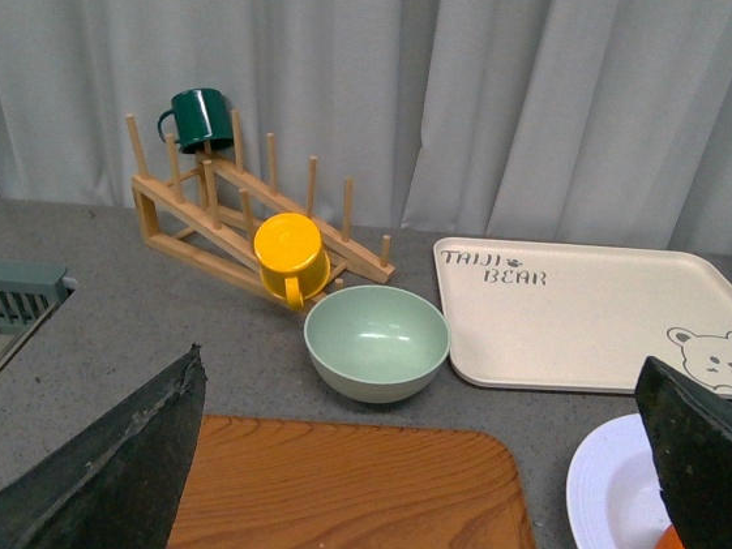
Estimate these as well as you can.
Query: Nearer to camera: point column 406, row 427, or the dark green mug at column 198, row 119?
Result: Point column 406, row 427.
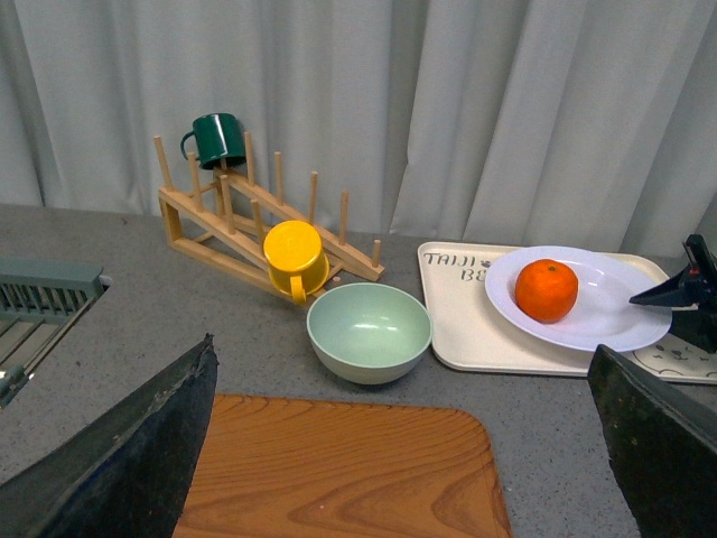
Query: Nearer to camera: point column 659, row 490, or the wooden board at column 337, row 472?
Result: Point column 659, row 490.
